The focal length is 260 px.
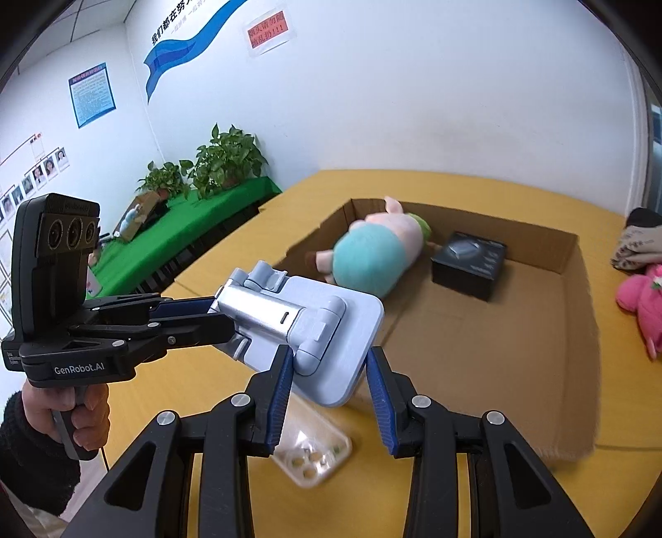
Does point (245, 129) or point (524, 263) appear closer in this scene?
point (524, 263)

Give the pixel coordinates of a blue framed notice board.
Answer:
[92,93]

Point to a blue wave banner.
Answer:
(182, 46)

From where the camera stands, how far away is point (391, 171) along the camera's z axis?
0.868 meters

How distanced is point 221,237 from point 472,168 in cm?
116.0

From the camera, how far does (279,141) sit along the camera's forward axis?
1.067 meters

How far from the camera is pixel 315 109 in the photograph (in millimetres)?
861

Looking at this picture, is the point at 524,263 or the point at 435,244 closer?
the point at 524,263

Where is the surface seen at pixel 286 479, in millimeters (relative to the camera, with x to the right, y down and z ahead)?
(-44, 205, 209)

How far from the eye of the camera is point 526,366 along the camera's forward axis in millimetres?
226

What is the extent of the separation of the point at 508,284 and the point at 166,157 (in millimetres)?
2505

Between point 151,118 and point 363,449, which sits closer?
point 363,449

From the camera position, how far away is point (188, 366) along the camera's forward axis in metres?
0.360

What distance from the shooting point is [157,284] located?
1.014 metres

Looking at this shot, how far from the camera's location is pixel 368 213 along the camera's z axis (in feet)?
1.602

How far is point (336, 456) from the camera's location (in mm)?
220

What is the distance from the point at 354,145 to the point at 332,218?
628 millimetres

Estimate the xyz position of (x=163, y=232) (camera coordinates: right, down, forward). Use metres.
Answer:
(-0.785, -0.252, 1.009)

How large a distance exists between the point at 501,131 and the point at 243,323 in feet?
2.897
